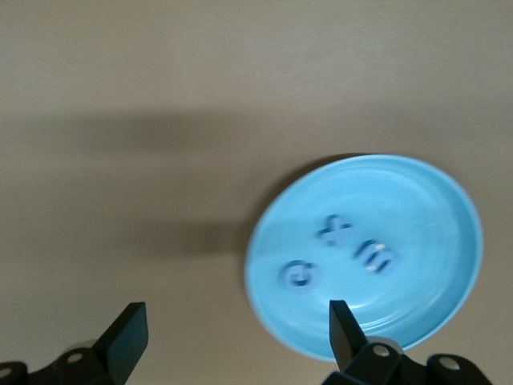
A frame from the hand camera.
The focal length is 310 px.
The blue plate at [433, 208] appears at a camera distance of 0.265 m.
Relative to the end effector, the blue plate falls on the right.
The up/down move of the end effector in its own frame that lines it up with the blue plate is 0.035 m up.
